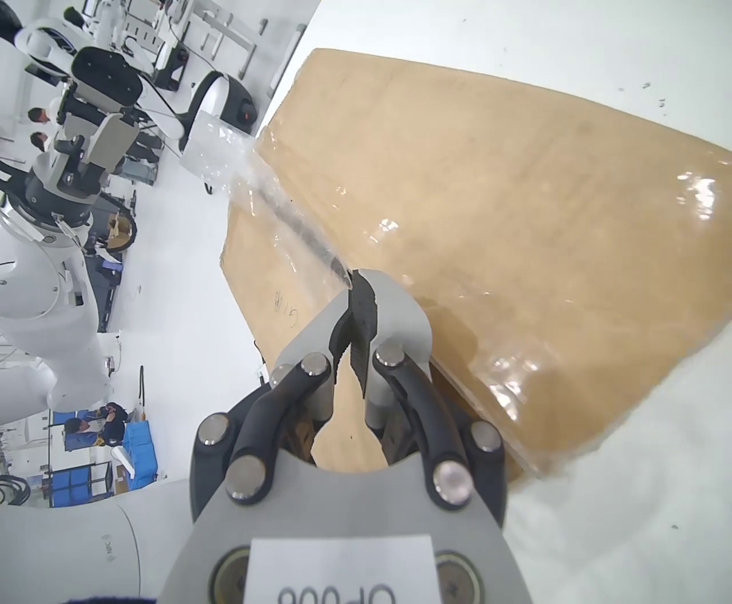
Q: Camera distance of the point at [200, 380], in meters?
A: Roughly 2.227 m.
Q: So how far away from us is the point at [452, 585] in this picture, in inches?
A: The camera is 1.7 in from the point at [452, 585].
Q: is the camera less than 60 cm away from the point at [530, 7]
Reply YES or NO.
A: YES
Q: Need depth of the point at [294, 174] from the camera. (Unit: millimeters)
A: I'd say 221 mm.
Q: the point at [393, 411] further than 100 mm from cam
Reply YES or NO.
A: NO
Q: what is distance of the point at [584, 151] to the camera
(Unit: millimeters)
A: The point at [584, 151] sits about 95 mm away.
